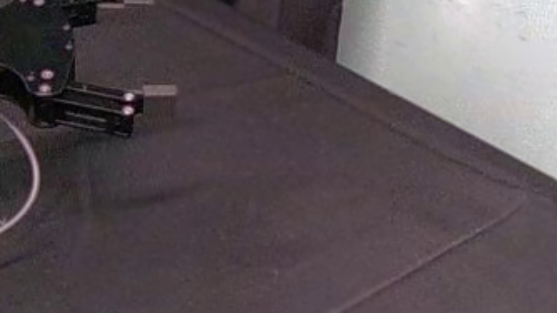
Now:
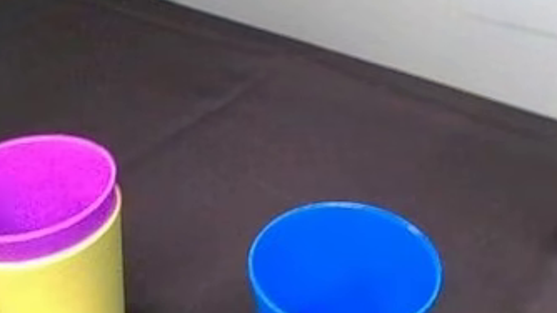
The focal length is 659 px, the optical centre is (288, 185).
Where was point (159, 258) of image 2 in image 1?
out of view
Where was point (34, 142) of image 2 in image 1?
out of view
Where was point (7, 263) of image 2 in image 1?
out of view
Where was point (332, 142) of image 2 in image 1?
out of view
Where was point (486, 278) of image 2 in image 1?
out of view
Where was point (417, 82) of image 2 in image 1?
out of view
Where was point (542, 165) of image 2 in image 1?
out of view
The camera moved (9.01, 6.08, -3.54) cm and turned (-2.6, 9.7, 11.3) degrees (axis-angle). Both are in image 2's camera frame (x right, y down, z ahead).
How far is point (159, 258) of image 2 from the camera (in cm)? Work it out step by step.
In image 1: out of view, so can't triangulate
Depth ~ 34.3 cm
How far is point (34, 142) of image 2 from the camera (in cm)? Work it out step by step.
In image 1: out of view, so can't triangulate
Depth ~ 25.9 cm
